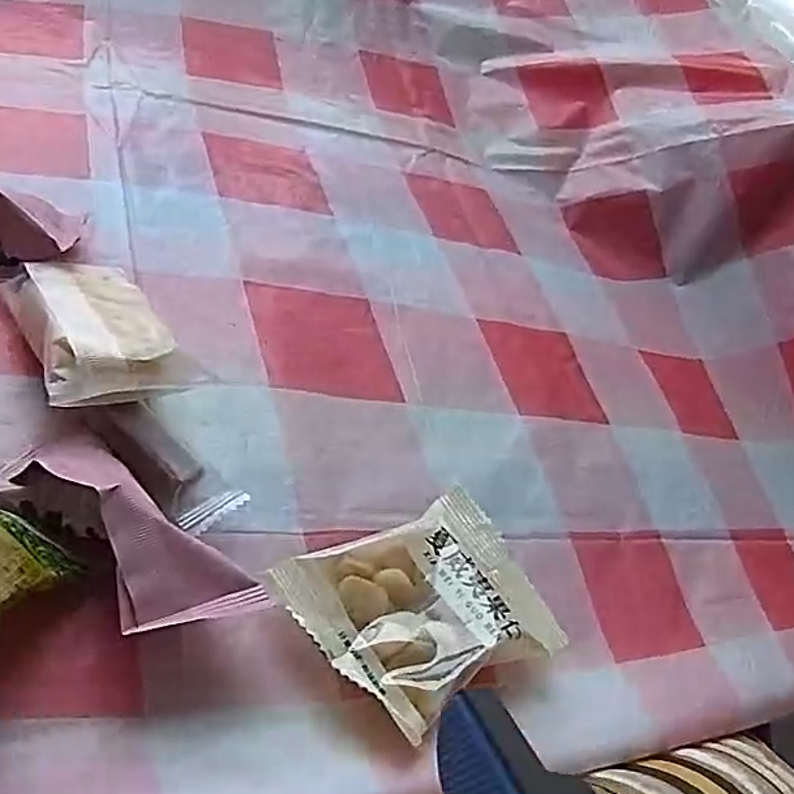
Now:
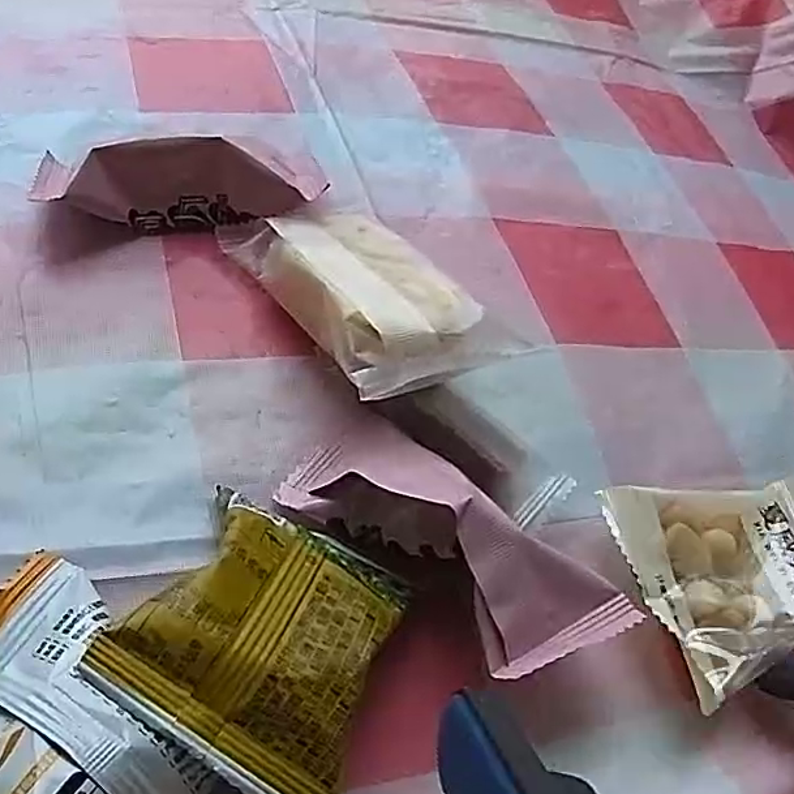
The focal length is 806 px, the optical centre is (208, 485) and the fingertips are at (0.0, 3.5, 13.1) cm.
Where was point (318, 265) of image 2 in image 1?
[49, 300]
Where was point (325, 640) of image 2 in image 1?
out of view
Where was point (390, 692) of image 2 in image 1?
[51, 639]
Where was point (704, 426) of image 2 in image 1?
[410, 472]
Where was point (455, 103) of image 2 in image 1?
[244, 182]
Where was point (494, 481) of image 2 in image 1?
[167, 488]
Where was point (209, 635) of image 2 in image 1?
out of view
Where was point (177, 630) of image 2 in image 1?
out of view
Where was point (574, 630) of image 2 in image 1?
[204, 607]
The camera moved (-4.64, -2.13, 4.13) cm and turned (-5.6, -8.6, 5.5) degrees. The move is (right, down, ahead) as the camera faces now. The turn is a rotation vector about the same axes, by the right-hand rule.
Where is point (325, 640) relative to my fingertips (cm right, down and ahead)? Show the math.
In image 1: out of view, so can't triangulate
Depth by eye ~ 14.6 cm
Right of the camera = (x - centre x) * depth / focal length = (325 - 208) * 14.6 / 806 = 2.1 cm
Down from the camera = (y - centre y) * depth / focal length = (640 - 485) * 14.6 / 806 = 2.8 cm
Offset = (right, down, depth) - fingertips = (2.1, 2.8, 14.6) - (0.0, 3.5, 13.1) = (2.1, -0.7, 1.5) cm
If I closed now, would that point be between the fingertips? no
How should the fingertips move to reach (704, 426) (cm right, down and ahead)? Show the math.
In image 1: (410, 472)
Lens distortion: too large to triangulate
Depth by eye ~ 21.7 cm
Right of the camera ~ 15.5 cm
Down from the camera ~ -1.8 cm
Offset = (right, down, depth) - fingertips = (15.5, -1.8, 21.7) - (0.0, 3.5, 13.1) = (15.5, -5.3, 8.6) cm
If I closed now, would that point be between the fingertips? no
